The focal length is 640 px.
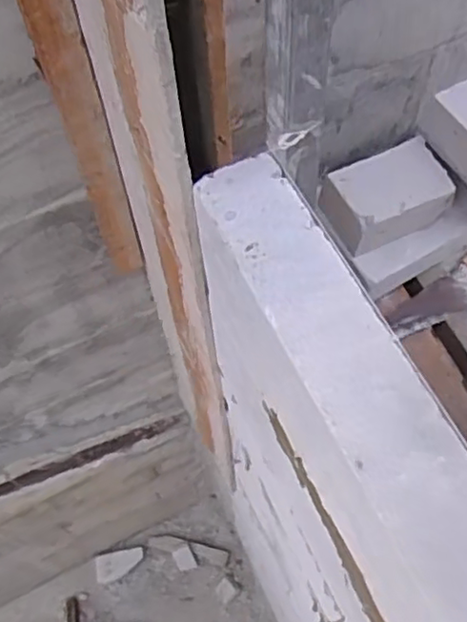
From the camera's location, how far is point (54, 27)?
687mm

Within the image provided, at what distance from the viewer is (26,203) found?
0.925m

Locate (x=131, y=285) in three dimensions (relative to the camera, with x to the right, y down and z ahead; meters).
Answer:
(-0.193, -0.048, 1.224)

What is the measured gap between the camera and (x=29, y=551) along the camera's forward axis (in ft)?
7.730

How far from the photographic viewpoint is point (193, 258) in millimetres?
651

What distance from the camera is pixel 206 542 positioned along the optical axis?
2682 mm

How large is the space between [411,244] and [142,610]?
216.0 cm

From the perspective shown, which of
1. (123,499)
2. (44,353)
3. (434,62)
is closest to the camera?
(434,62)

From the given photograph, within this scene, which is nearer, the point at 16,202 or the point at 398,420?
the point at 398,420

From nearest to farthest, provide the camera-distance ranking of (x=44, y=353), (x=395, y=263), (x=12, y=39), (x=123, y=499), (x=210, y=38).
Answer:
(x=210, y=38), (x=12, y=39), (x=395, y=263), (x=44, y=353), (x=123, y=499)

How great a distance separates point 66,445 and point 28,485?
207 millimetres

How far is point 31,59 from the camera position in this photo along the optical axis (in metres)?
0.743

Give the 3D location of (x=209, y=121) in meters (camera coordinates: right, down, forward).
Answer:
(-0.027, -0.214, 0.726)

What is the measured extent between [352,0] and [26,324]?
2.505ft

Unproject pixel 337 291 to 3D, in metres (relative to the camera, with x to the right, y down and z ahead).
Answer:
(0.079, -0.015, 0.482)

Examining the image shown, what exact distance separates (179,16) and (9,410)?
1.024 m

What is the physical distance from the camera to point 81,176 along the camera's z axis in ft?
3.044

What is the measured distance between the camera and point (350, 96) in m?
1.082

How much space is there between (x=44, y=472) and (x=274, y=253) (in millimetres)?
1472

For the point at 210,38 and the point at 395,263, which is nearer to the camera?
the point at 210,38

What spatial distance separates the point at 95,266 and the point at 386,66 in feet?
1.950

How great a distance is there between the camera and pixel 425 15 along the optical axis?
3.308ft
